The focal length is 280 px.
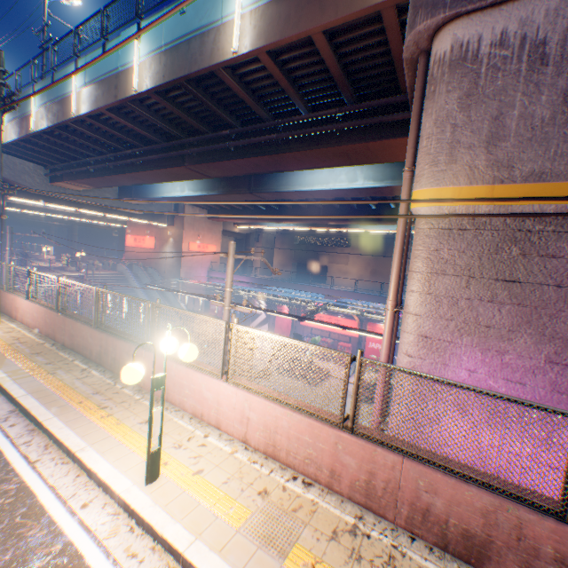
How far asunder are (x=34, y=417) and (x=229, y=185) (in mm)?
17526

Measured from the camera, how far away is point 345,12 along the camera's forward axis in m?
6.59

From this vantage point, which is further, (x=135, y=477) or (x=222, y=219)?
(x=222, y=219)

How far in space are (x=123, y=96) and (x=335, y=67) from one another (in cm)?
861

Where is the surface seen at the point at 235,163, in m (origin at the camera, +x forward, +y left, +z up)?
(13.39, 2.28, 5.67)

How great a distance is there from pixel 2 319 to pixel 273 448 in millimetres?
13154

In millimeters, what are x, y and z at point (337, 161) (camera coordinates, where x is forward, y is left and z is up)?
(11836, -2238, 5086)

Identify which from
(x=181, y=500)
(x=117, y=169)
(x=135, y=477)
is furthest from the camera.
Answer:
(x=117, y=169)

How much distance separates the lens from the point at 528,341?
446 cm

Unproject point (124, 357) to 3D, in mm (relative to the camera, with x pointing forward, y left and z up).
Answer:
(7484, 4198, -1930)

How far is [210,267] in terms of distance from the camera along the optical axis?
38.7 meters

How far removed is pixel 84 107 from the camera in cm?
1307

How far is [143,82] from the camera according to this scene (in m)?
10.7

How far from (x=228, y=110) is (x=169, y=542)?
43.2ft

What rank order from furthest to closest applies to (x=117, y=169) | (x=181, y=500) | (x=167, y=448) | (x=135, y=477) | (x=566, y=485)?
(x=117, y=169)
(x=167, y=448)
(x=135, y=477)
(x=181, y=500)
(x=566, y=485)

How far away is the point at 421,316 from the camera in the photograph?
17.3 ft

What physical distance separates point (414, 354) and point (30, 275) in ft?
43.2

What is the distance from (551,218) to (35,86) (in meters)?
23.4

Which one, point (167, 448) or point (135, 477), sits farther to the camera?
point (167, 448)

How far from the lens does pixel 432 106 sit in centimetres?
510

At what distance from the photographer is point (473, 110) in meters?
4.72

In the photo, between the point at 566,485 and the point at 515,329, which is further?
the point at 515,329

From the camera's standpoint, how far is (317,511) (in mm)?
4109
